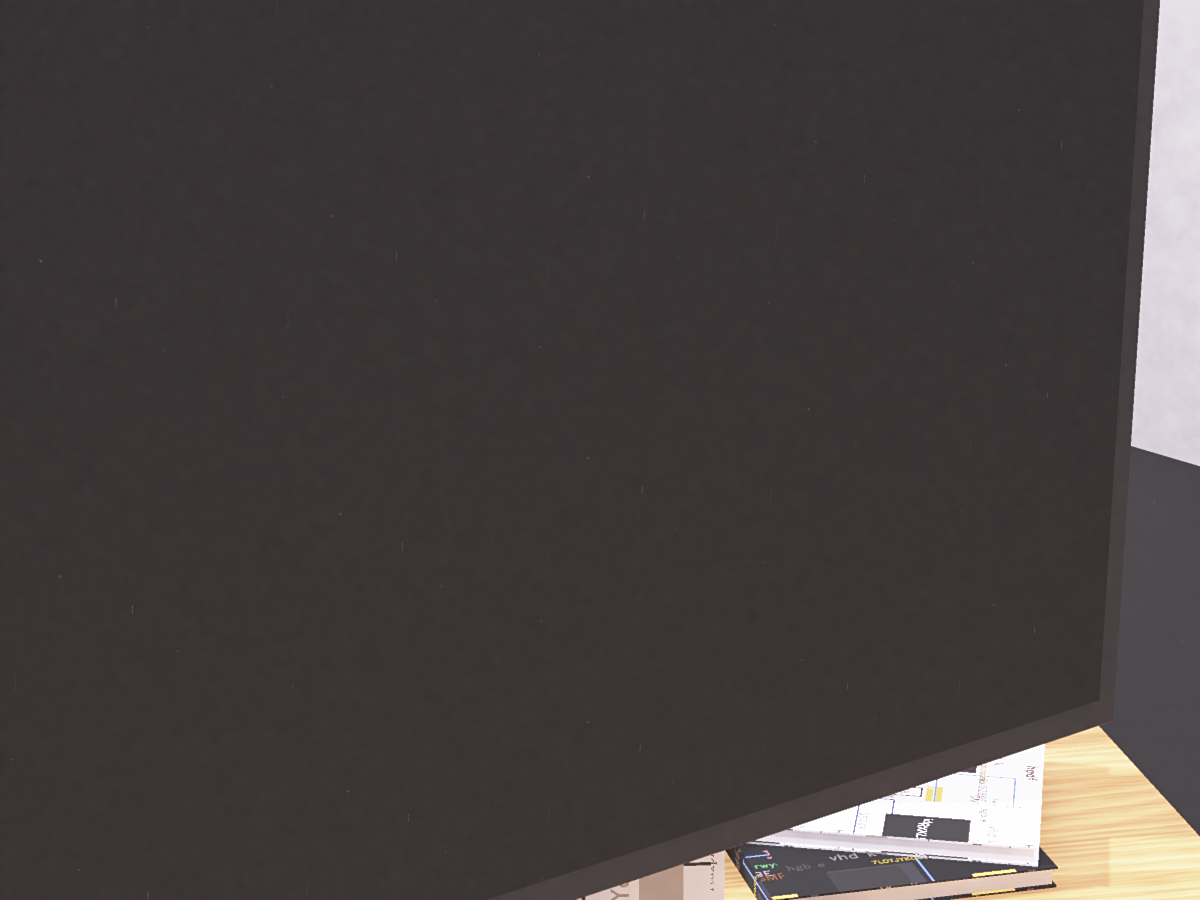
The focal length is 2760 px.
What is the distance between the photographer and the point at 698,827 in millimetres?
966

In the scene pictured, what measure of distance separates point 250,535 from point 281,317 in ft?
0.219

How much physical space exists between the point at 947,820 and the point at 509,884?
39.9cm

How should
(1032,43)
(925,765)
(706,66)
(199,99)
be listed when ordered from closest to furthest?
(199,99), (706,66), (1032,43), (925,765)

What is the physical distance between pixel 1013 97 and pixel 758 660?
0.709ft

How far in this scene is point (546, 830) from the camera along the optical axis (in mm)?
924

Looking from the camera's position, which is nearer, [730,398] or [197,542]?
[197,542]

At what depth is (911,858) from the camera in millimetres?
1254

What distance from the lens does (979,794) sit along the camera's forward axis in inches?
51.06

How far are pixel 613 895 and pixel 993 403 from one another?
0.926 ft

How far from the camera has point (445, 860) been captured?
0.902 m

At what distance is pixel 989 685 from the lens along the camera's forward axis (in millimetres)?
1036

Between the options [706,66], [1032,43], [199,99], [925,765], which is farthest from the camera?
[925,765]

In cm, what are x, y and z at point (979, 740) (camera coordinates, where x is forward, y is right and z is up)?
(104.2, 14.3, -11.0)

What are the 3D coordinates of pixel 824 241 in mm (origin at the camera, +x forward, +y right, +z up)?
(930, 76, 70)

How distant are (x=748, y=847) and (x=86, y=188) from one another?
0.600 meters

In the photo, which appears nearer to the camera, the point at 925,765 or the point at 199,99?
the point at 199,99

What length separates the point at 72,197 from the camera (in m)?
0.762

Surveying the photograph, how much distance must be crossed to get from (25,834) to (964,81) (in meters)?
0.405

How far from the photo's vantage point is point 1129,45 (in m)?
0.993

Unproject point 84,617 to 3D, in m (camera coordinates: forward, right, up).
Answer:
(0.798, -0.149, -0.048)

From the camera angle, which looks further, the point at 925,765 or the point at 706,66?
the point at 925,765

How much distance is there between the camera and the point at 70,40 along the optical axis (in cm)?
75.0
